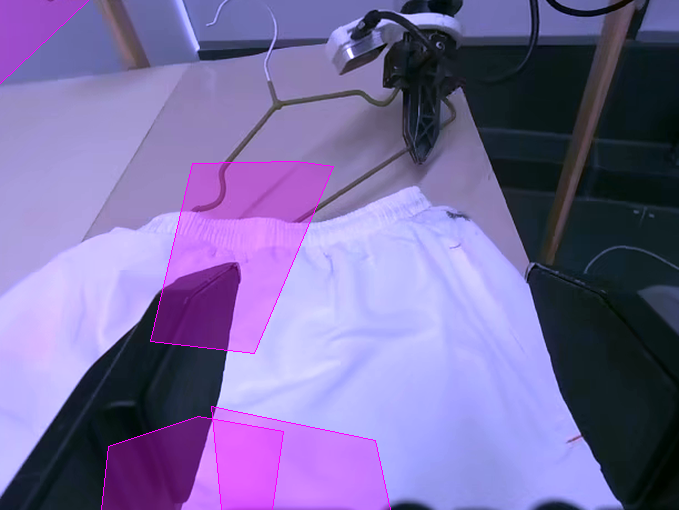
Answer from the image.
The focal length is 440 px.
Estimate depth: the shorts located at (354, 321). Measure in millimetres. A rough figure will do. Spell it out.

Two hundred eighty-eight millimetres

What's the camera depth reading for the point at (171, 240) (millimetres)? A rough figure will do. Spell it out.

Three hundred twelve millimetres

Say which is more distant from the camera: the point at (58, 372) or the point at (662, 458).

The point at (58, 372)

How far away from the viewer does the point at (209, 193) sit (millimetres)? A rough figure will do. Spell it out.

Four hundred twenty-six millimetres

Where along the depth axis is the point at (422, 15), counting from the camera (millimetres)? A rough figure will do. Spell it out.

Three hundred sixty-eight millimetres

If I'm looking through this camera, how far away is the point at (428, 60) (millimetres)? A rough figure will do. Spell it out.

Three hundred sixty-eight millimetres

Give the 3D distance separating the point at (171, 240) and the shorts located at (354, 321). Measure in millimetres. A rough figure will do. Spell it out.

One hundred forty-two millimetres

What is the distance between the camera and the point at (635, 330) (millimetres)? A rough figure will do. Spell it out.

Sixty-nine millimetres

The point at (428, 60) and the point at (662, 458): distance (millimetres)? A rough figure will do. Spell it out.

Three hundred sixty-three millimetres

